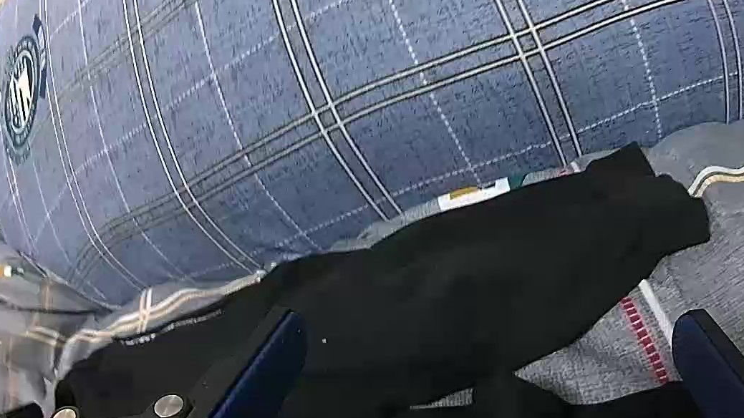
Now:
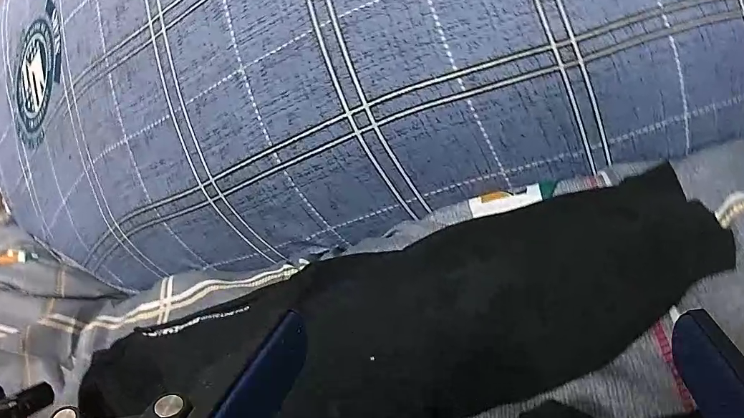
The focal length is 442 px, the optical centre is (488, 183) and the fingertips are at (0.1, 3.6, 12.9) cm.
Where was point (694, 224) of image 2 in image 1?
[664, 199]
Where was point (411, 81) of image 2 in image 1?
[374, 77]
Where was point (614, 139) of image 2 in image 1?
[583, 128]
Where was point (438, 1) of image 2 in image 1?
out of view
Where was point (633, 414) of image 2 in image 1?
[602, 392]
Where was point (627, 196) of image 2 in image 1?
[594, 177]
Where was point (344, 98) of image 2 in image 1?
[310, 98]
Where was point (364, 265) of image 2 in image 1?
[338, 262]
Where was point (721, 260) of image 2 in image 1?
[694, 232]
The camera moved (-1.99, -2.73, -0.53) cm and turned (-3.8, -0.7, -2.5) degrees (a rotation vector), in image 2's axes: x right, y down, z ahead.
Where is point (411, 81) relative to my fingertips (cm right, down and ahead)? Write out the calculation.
In image 1: (374, 77)
Lens distortion: small
With the camera's turn undone = (374, 77) rotated by (3.8, 0.7, 2.5) degrees = (383, 41)
Shift in y = 41 - 81 = -40 px
Pixels from centre = 41 - 183 = -142 px
Depth = (focal length * move down - pixels from centre * move ahead) / shift = (442 * (-2.73) - (-142) * (-0.53)) / (-40) = (-1206.66 - 75.26) / (-40) = -1281.92 / (-40) = 32.0 cm
Right of the camera: about -5.8 cm
Down from the camera: about -7.7 cm
From the fingertips = (right, down, depth) - fingertips = (-5.8, -7.7, 32.0) - (0.1, 3.6, 12.9) = (-5.9, -11.3, 19.1) cm
Between the fingers? no
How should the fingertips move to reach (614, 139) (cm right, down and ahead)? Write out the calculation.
In image 1: (583, 128)
Lens distortion: small
With the camera's turn undone = (583, 128) rotated by (3.8, 0.7, 2.5) degrees = (593, 102)
Shift in y = 102 - 139 = -37 px
Pixels from centre = 102 - 183 = -81 px
Depth = (focal length * move down - pixels from centre * move ahead) / shift = (442 * (-2.73) - (-81) * (-0.53)) / (-37) = (-1206.66 - 42.93) / (-37) = -1249.59 / (-37) = 33.8 cm
Right of the camera: about 10.0 cm
Down from the camera: about -3.5 cm
From the fingertips = (right, down, depth) - fingertips = (10.0, -3.5, 33.8) - (0.1, 3.6, 12.9) = (9.9, -7.1, 20.9) cm
Between the fingers? no
